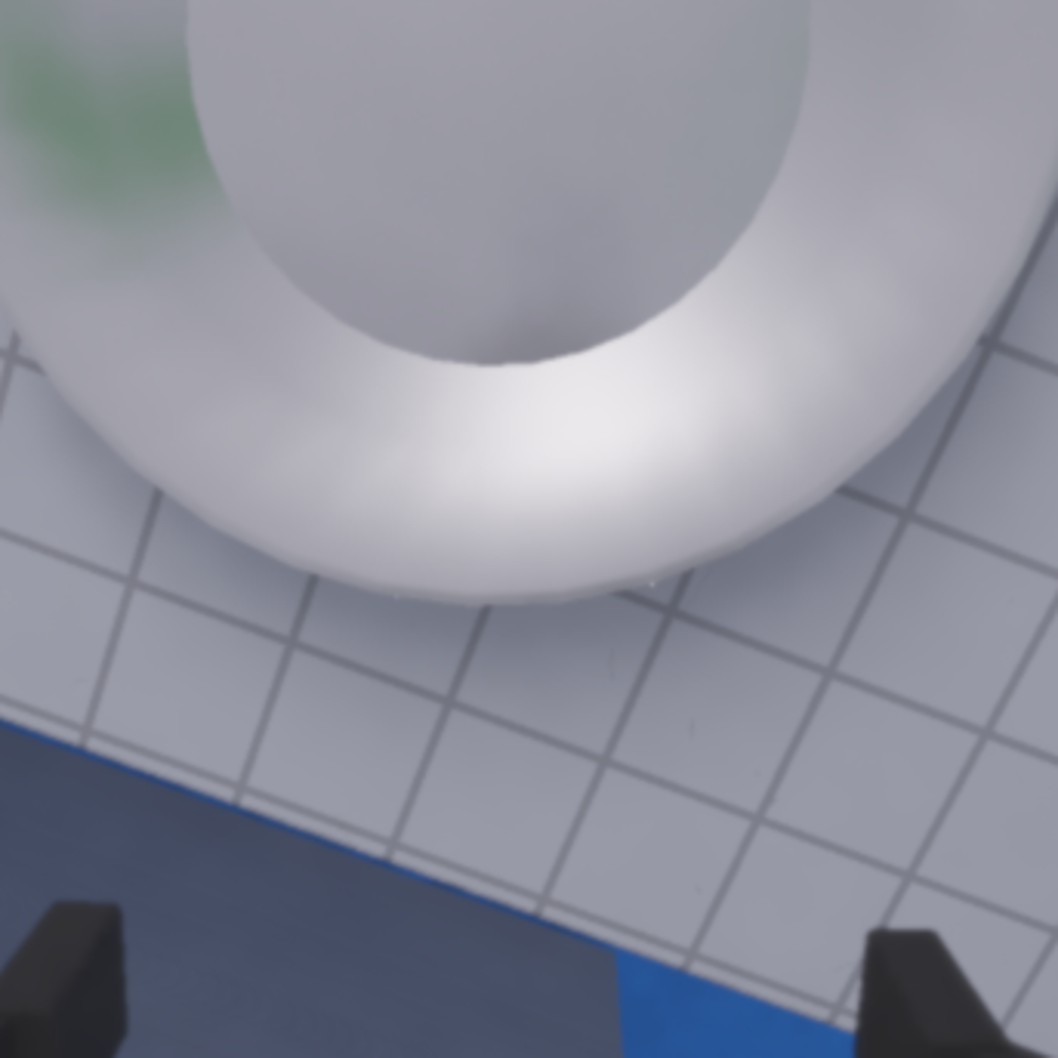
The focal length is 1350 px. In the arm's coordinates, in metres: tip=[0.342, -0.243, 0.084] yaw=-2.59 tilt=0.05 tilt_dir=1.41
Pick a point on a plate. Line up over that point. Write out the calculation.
Plate: pixel (501, 220)
Going straight down, the gripper lands at: (529, 590)
Offset right in the image ≈ -0.008 m
Offset up in the image ≈ 0.074 m
Image right, in the arm's axes = (cos(yaw), sin(yaw)) = (cos(-2.59), sin(-2.59)) = (-0.852, -0.524)
Image up, in the arm's axes = (-sin(yaw), cos(yaw)) = (0.524, -0.852)
Move = offset right × image right + offset up × image up = -0.008 × (-0.852, -0.524) + 0.074 × (0.524, -0.852) = (0.046, -0.059) m
Goal = tip + move = (0.342, -0.243) + (0.046, -0.059) = (0.388, -0.302) m
Distance to move = √(0.046² + (-0.059)²) = 0.075 m
Already lined up (within 0.02 m)? 0.075 ≥ 0.02, so no
